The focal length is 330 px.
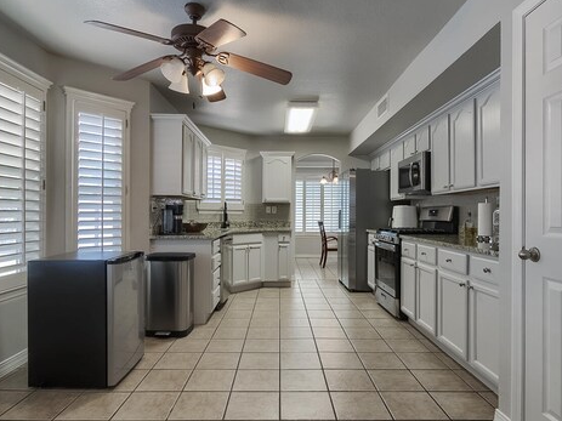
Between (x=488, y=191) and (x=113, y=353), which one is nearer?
(x=113, y=353)

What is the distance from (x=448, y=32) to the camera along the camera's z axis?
2.40m

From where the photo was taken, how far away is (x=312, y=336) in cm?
310

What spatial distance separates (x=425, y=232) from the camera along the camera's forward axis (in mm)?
3559

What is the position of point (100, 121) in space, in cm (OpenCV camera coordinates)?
(-175, -85, 315)

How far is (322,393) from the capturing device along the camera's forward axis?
6.87 feet

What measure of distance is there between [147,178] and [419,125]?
3.16 meters

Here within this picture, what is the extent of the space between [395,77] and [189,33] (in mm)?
2208

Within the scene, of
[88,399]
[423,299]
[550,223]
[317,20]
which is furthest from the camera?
[423,299]

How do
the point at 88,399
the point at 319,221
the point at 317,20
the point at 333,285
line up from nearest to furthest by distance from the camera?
the point at 88,399 < the point at 317,20 < the point at 333,285 < the point at 319,221

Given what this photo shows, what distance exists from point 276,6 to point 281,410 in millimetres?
2596

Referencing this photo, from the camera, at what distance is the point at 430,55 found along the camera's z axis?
269cm

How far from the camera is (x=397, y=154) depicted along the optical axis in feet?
14.9

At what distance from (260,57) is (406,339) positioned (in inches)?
115

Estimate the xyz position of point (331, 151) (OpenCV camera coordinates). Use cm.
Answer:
(93, -109, 600)

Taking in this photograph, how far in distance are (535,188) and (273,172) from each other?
14.2ft

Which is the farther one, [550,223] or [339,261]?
[339,261]

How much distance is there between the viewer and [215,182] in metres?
5.33

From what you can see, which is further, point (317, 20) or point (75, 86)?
point (75, 86)

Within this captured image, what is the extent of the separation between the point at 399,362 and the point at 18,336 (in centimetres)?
300

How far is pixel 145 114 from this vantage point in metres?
3.47

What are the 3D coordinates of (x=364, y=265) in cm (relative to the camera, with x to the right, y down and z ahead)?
(125, 82, 486)

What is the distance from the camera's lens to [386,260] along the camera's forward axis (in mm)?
3869
